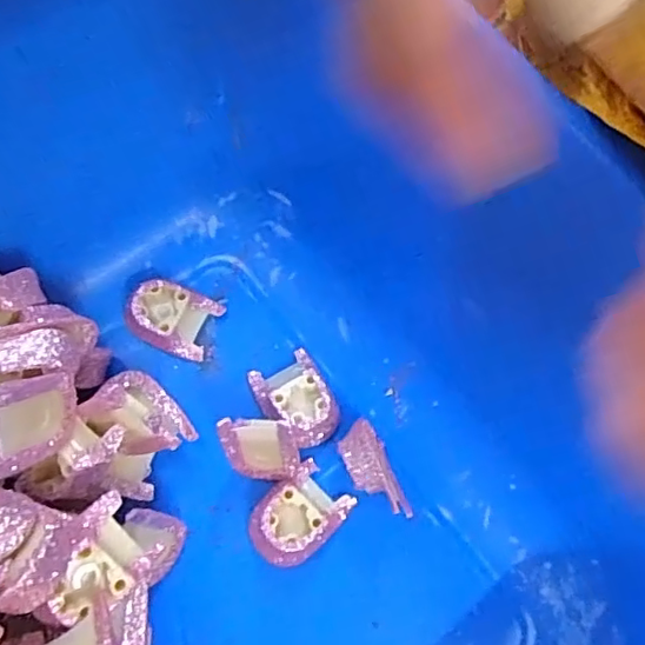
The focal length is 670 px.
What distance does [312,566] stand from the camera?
1.230ft

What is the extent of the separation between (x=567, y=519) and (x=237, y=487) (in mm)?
184

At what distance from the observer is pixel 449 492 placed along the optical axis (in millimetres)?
386

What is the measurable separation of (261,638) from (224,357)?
6.19 inches

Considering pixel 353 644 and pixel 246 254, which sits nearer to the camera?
pixel 353 644

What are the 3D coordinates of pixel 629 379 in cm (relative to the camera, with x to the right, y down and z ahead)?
(7.5, 1.4, 16.3)

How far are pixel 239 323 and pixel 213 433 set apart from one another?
70mm

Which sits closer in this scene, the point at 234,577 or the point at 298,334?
the point at 234,577

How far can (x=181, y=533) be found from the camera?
0.363 metres

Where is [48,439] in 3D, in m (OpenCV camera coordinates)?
(-0.129, 0.055, 0.315)

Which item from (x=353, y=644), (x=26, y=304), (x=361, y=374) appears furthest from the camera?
(x=361, y=374)

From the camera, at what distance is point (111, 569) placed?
28.4cm

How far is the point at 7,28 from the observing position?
30.6cm

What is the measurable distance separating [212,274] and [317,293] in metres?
0.068

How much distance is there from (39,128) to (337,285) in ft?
0.601

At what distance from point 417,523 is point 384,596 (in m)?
0.044

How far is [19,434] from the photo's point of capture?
0.997 ft

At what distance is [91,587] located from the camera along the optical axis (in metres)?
0.288

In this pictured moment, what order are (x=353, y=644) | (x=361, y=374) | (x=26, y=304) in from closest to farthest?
(x=26, y=304) < (x=353, y=644) < (x=361, y=374)

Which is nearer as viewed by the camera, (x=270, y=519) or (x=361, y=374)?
(x=270, y=519)

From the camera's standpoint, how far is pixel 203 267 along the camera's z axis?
0.421m

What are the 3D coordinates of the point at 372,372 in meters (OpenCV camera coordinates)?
(0.030, 0.030, 0.402)

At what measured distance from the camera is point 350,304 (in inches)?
15.93
